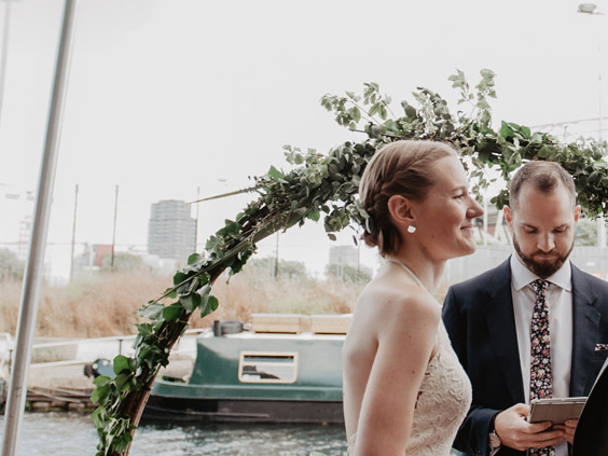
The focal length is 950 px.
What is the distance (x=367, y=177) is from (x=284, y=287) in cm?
1522

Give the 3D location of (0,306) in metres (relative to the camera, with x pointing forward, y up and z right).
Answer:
(19.74, -1.47, -5.84)

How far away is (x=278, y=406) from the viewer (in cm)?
1373

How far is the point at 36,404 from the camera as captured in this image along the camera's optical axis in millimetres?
16543

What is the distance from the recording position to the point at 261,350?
13.7 meters

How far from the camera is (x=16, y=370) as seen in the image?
2.82 metres

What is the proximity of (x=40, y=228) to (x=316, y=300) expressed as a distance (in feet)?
46.9

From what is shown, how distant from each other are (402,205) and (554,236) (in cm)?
76

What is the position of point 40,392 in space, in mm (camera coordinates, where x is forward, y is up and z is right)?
(16438, -2615, -4191)

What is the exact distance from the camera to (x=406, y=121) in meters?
2.82

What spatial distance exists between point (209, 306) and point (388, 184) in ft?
3.37

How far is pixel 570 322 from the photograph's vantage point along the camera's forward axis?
251cm

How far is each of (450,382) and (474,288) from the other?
0.75 m

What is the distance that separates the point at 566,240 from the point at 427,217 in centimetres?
77

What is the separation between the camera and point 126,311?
17836 millimetres

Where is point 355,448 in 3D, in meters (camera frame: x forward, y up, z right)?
(1.74, -0.39, 0.10)

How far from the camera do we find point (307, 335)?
46.2ft

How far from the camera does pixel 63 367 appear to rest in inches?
724
